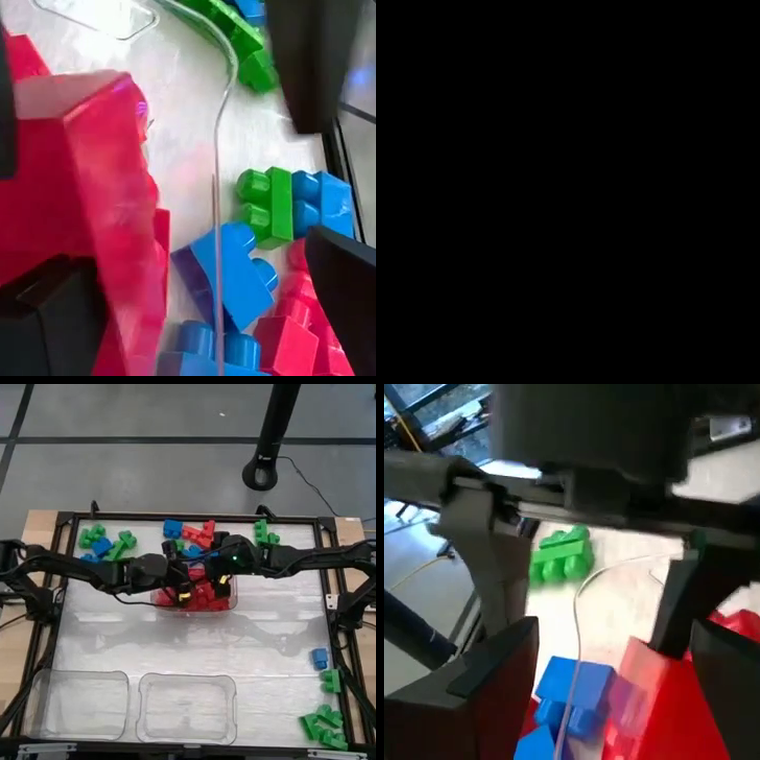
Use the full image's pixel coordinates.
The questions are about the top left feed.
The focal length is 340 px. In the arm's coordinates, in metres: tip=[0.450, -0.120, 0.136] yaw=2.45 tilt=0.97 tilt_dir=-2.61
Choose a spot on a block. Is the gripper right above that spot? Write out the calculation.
Block: pixel (77, 178)
Going straight down, the gripper lands at: (101, 310)
Offset right in the picture ≈ -0.048 m
Offset up in the picture ≈ -0.001 m
Picture right, in the arm's axes = (cos(yaw), sin(yaw)) = (cos(2.45), sin(2.45)) = (-0.770, 0.638)
Picture up, in the arm's axes = (-sin(yaw), cos(yaw)) = (-0.638, -0.770)
Move = offset right · picture right + offset up · picture up = -0.048 · (-0.770, 0.638) + (-0.001) · (-0.638, -0.770) = (0.038, -0.030) m
Target = tip + move = (0.450, -0.120) + (0.038, -0.030) = (0.488, -0.150) m
Length of the move = √(0.038² + (-0.030)²) = 0.048 m
Lined up (within 0.02 m)? 0.048 ≥ 0.02, so no
